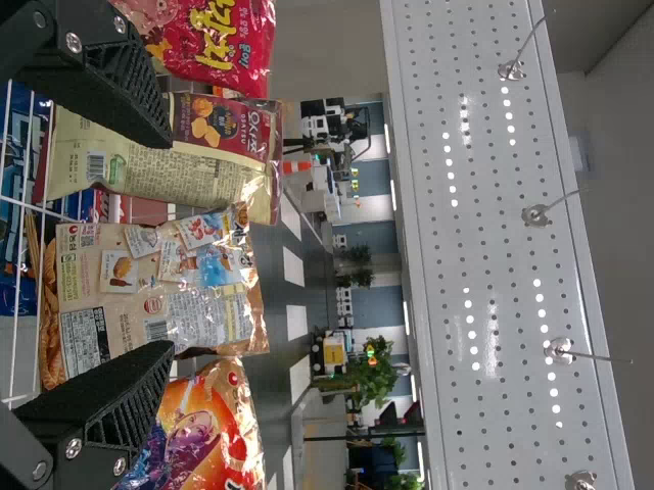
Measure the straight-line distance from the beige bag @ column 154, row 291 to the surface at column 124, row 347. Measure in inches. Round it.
2
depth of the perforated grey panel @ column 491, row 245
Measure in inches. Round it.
17
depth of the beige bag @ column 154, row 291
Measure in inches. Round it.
15
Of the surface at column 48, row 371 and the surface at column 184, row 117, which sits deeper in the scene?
surface at column 184, row 117
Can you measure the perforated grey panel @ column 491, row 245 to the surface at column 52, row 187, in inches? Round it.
17
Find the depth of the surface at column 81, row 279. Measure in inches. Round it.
14
